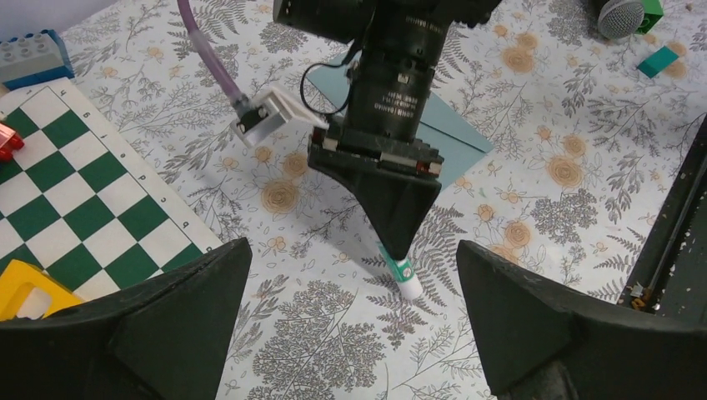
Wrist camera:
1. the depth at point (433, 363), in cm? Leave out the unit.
32.3
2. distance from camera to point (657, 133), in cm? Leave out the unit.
44.5
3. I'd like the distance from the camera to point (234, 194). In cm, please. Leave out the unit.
37.7
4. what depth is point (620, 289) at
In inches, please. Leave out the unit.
14.2
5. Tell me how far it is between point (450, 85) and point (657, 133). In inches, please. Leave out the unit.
10.5
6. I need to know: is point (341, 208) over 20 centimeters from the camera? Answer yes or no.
yes
